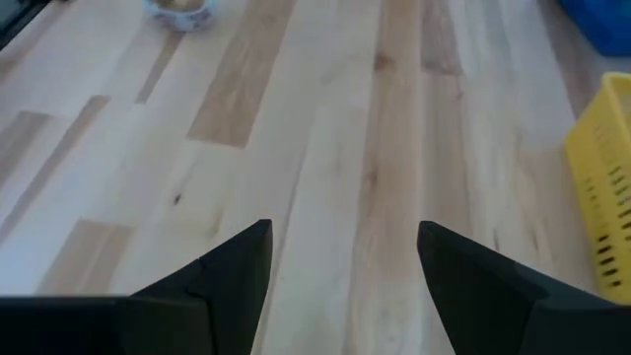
[INFO] the surface at x=315, y=250 depth value: 203 millimetres
[INFO] the surface at x=277, y=145 → the surface at x=291, y=52 length: 104 millimetres
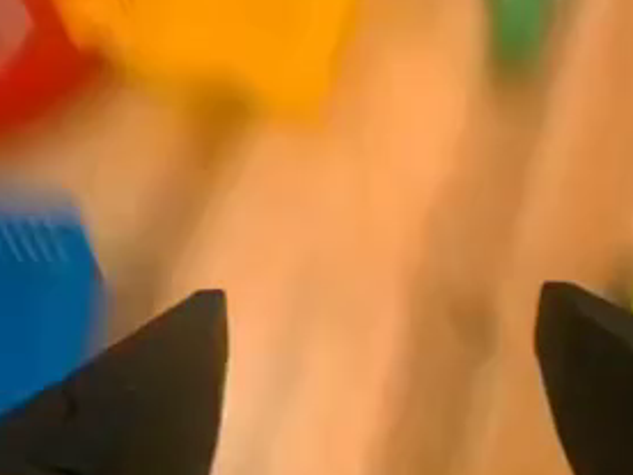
[INFO] the surface at x=537, y=19 depth value: 331 millimetres
[INFO] the surface at x=590, y=320 → the surface at x=276, y=262 length: 229 millimetres
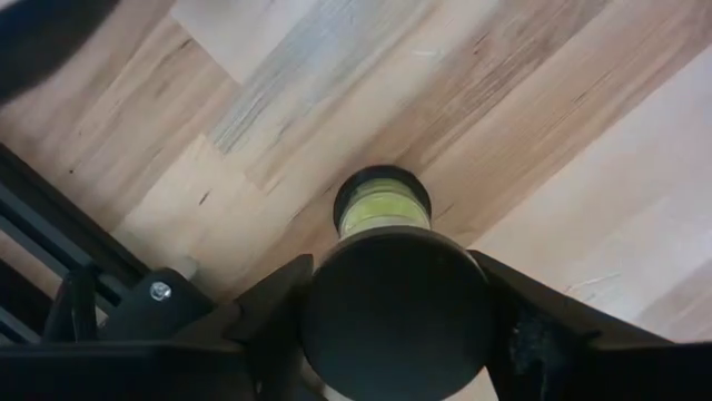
[INFO] the surface at x=507, y=175 depth value: 171 millimetres
[INFO] the surface at x=507, y=175 → the surface at x=432, y=136 length: 41 millimetres
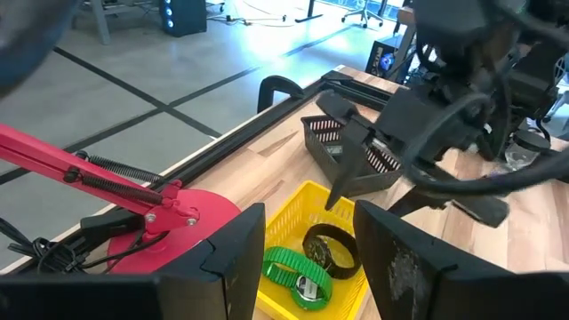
[INFO] the surface at x=97, y=130 depth value: 1837 millimetres
[INFO] the surface at x=97, y=130 → the surface at x=198, y=43 length: 1803 millimetres
